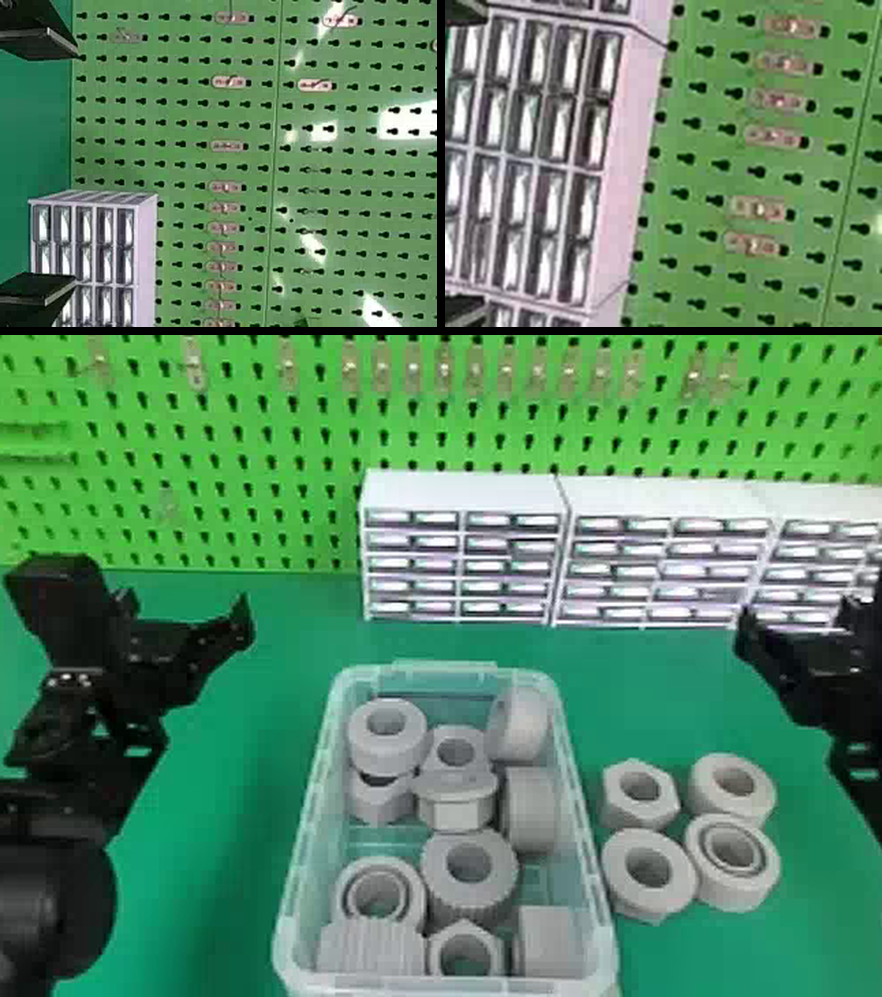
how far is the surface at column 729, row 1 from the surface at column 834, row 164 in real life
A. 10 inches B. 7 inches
A
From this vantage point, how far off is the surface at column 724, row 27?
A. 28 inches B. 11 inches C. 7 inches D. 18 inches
A
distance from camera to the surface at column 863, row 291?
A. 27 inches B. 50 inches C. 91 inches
A
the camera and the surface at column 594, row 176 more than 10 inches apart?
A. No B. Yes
B
